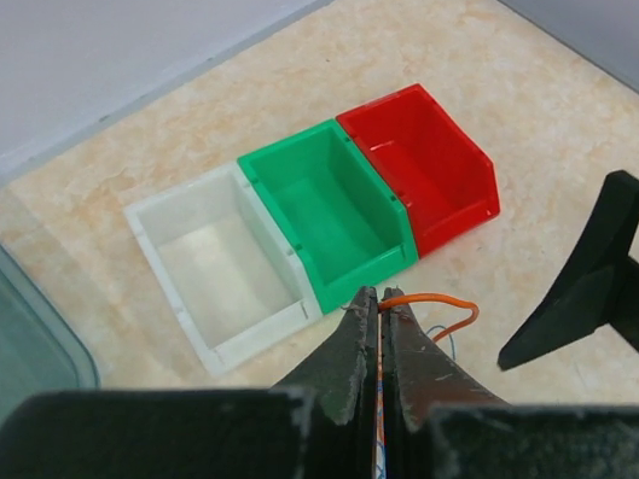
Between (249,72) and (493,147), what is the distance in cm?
34.8

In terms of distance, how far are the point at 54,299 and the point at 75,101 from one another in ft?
0.816

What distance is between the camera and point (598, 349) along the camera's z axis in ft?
1.775

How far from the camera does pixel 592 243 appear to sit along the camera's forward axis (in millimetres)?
262

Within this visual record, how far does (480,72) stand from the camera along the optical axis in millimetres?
741

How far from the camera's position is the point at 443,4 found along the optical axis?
81.3 cm

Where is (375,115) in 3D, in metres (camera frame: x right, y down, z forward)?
(0.066, -0.147, 0.610)

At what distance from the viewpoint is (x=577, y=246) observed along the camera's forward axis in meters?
0.269

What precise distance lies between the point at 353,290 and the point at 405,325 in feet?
1.410

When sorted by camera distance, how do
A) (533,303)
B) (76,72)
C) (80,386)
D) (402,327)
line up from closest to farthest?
(402,327) → (80,386) → (533,303) → (76,72)

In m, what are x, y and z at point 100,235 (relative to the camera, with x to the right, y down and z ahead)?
(-0.238, -0.004, 0.602)

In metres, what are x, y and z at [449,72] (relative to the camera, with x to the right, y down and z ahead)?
(0.190, -0.243, 0.739)

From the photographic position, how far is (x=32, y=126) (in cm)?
64.5

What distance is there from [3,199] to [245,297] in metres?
0.299

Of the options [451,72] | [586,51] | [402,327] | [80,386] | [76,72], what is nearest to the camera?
[402,327]

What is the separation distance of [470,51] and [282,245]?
0.466m

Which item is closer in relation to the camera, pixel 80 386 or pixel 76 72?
pixel 80 386

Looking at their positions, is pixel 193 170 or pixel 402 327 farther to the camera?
pixel 193 170

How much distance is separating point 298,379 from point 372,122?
0.561m

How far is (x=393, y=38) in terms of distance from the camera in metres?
0.771

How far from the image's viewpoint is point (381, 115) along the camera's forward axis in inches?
24.22

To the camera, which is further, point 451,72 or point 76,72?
point 451,72

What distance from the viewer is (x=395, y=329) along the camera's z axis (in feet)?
0.353
